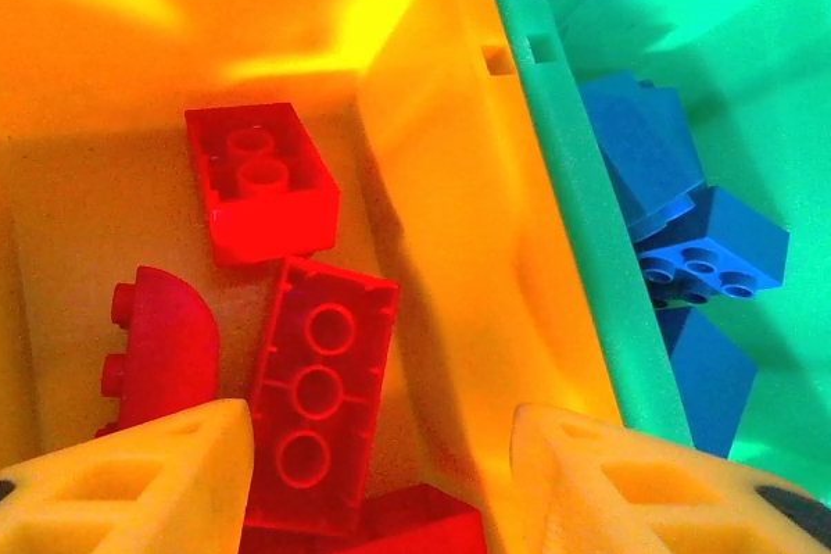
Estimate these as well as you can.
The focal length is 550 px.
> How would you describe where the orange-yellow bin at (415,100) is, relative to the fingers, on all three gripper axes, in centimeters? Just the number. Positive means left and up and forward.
(-1, 4, 7)
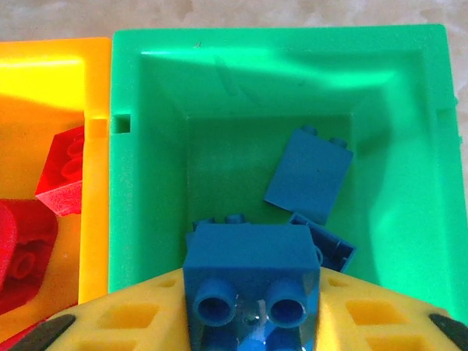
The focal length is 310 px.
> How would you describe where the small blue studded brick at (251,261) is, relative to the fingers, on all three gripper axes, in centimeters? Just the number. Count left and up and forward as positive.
(0, 2, -1)
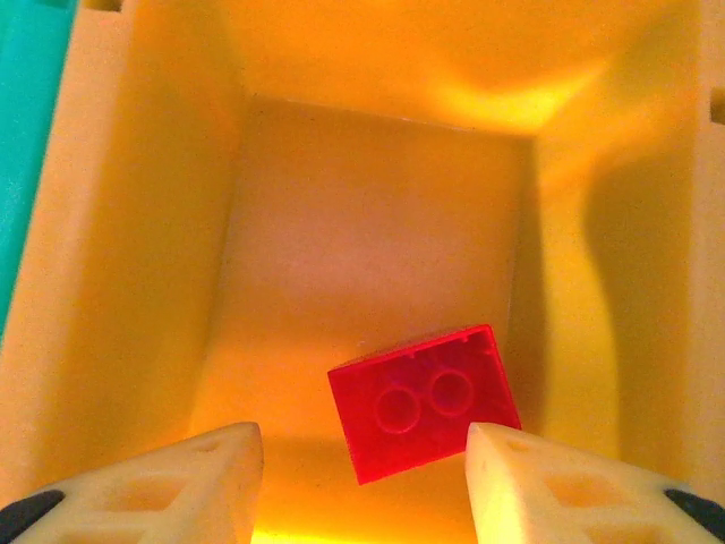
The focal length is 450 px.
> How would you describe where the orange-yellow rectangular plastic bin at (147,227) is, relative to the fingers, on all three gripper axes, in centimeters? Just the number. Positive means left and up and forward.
(4, 4, 2)
